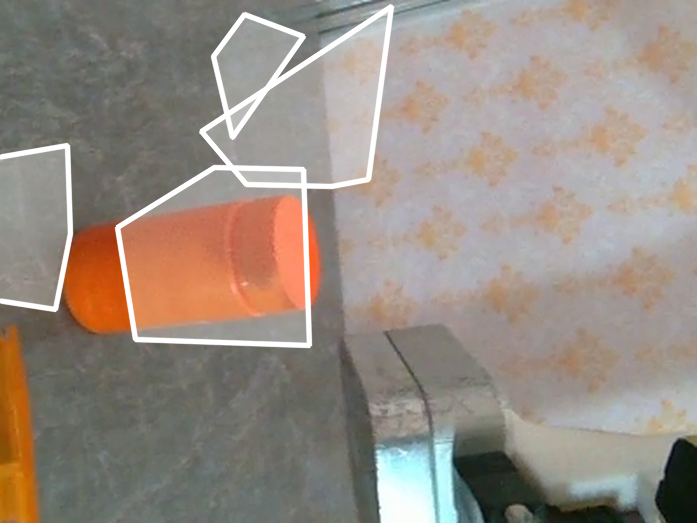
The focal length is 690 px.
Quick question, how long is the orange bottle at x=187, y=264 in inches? 4.7 inches.
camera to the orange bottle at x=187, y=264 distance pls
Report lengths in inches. 11.5 inches.
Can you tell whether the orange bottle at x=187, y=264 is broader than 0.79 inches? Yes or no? Yes.
